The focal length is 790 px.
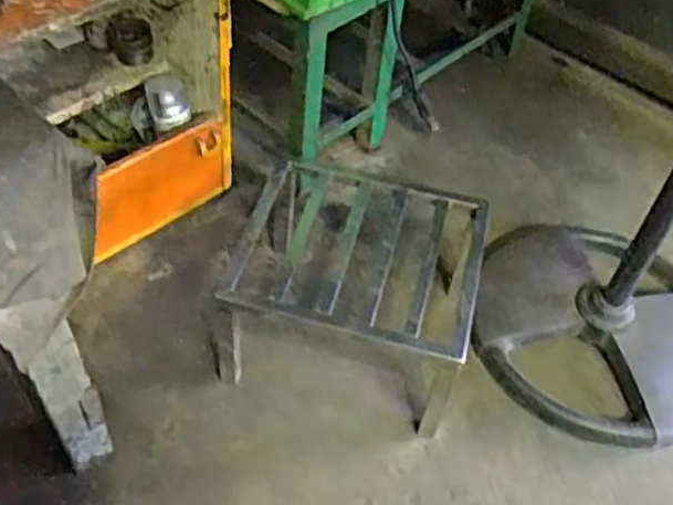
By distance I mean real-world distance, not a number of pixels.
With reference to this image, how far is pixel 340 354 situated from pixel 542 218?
23.06 inches

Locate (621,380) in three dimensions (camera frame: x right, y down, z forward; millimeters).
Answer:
(438, 197, 1232)

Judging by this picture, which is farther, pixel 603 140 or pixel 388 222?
pixel 603 140

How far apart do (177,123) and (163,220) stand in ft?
0.562

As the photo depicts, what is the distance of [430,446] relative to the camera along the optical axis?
3.794 feet

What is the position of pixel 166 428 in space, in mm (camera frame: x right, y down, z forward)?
(-253, 261, 1169)

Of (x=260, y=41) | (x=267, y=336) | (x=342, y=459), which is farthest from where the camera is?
(x=260, y=41)

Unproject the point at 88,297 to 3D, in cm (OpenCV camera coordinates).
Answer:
(-41.1, 7.5, 129.8)

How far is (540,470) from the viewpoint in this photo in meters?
1.169

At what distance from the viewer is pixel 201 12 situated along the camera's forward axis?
1.264 metres

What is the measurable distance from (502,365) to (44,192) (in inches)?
30.46

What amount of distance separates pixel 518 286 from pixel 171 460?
1.995 feet

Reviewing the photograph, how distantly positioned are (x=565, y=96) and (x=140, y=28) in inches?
35.03

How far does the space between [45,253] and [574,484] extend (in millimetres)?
810

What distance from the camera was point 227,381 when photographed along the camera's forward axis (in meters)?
1.192

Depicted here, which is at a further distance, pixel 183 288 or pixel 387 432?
pixel 183 288

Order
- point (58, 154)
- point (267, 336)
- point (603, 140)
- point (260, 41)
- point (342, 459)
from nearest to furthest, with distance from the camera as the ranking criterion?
point (58, 154)
point (342, 459)
point (267, 336)
point (260, 41)
point (603, 140)

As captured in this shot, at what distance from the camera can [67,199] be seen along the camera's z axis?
0.748 m

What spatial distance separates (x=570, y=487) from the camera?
3.770 ft

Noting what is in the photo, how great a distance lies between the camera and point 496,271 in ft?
4.289

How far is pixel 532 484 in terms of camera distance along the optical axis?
3.785 feet

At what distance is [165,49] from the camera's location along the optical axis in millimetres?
1368

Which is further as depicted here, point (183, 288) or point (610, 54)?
point (610, 54)
